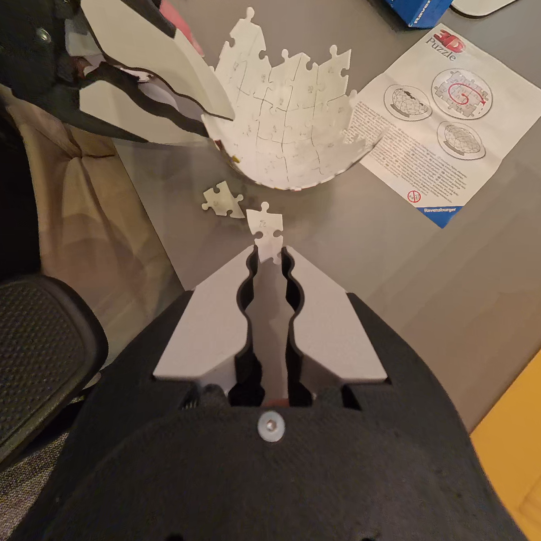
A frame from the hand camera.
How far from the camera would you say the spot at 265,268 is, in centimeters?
Approx. 19.2 centimeters.
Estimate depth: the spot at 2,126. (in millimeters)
Approx. 190 millimeters.
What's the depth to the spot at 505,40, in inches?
Approx. 10.1 inches.
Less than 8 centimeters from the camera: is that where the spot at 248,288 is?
No.
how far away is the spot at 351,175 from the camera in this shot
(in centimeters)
Approx. 21.4 centimeters.
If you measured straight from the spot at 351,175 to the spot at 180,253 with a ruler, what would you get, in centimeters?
Approx. 17.2 centimeters.
